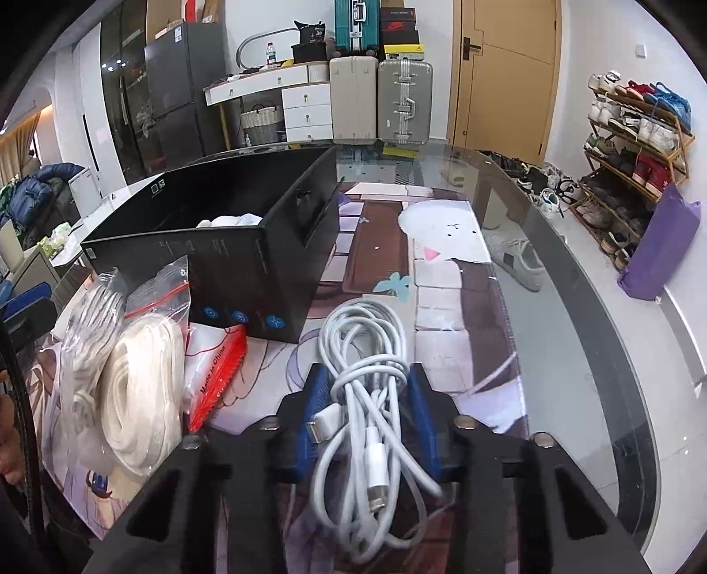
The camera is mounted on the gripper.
### I'm trying to figure out if the spot at pixel [359, 330] or the spot at pixel [516, 255] is closer to the camera. Which?
spot at pixel [359, 330]

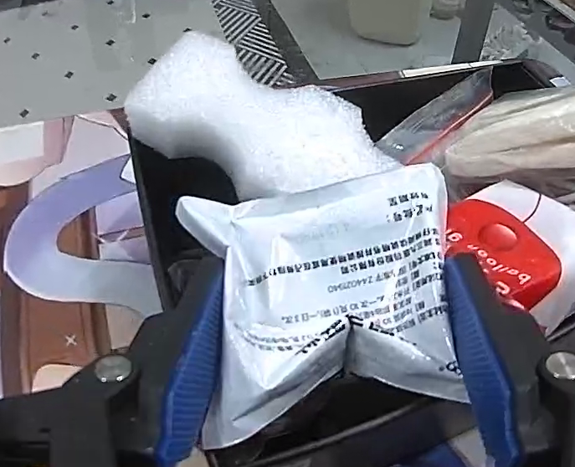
### I'm trying to figure out if the spot at pixel [531, 459] or the spot at pixel [432, 415] is closer to the camera. Which?
spot at pixel [531, 459]

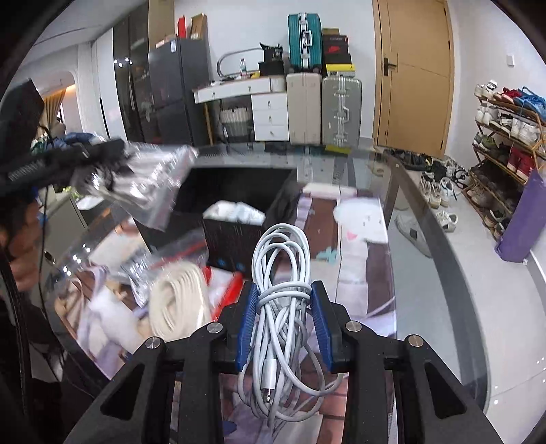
### I'm trying to figure out if the spot at pixel [134, 255] or the spot at pixel [214, 240] is closer to the camera. Which?
spot at pixel [214, 240]

